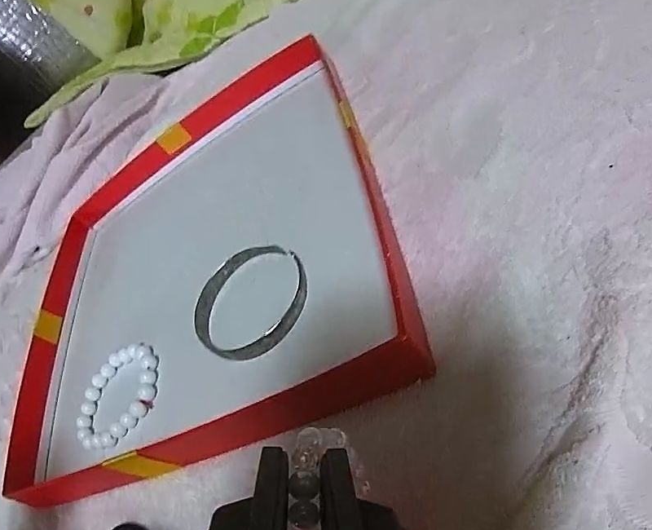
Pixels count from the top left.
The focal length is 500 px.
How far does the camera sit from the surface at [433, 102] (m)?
0.269 m
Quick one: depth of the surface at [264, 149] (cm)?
32.4 cm
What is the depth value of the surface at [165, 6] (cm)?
70.8 cm
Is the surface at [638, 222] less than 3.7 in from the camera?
nope
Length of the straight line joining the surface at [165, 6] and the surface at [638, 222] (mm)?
771 mm
